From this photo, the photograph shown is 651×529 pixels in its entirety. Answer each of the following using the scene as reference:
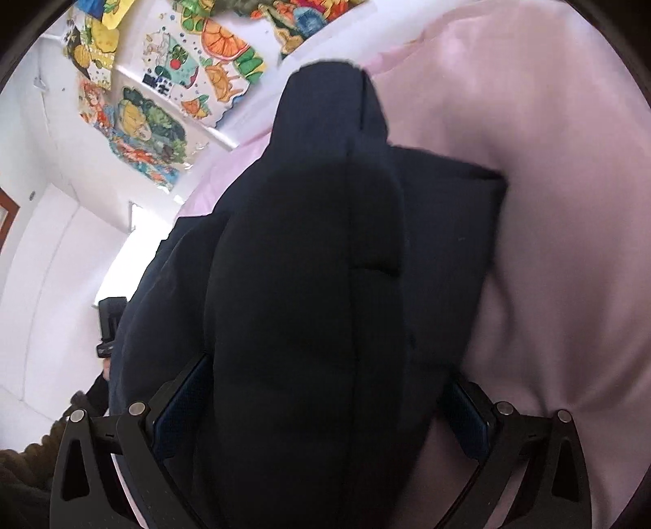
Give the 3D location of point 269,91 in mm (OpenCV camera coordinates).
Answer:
(-102, -375, 372)

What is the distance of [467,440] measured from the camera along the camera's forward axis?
0.210 feet

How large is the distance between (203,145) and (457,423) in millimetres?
765

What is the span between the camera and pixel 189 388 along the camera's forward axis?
82 mm

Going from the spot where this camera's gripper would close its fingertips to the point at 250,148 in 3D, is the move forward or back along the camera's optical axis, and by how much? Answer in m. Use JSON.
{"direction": "forward", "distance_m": 0.229}

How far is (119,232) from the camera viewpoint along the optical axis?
5.437 feet

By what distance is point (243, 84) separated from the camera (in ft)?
1.174

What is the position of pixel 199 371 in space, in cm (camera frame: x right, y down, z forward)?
(-5.2, 3.7, 9.2)

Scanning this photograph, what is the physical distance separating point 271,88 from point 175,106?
29.3 centimetres

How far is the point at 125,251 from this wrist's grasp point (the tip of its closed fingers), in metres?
2.240

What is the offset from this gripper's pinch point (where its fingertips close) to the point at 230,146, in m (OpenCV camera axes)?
(-0.241, -0.396, 0.421)

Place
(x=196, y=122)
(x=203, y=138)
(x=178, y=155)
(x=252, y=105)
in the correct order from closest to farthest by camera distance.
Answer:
1. (x=252, y=105)
2. (x=196, y=122)
3. (x=203, y=138)
4. (x=178, y=155)

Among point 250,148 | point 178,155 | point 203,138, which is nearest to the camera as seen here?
point 250,148

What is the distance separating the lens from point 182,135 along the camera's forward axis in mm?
535

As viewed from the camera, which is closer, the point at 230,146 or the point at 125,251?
the point at 230,146

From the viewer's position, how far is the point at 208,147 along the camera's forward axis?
573 millimetres

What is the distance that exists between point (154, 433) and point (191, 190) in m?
0.991

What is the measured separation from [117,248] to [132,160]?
143.5 cm

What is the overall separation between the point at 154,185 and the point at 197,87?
68.6 centimetres

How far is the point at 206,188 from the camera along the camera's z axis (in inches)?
16.32

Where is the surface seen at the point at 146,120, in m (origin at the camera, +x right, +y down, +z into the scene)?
(-0.523, -0.487, 0.481)

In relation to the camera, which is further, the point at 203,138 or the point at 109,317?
the point at 203,138

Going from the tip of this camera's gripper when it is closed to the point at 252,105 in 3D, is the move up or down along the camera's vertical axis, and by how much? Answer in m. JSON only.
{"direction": "up", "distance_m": 0.413}

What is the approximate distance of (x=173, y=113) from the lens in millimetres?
454

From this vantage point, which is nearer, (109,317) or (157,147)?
(109,317)

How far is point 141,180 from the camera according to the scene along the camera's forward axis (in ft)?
2.803

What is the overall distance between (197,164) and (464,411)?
0.857 metres
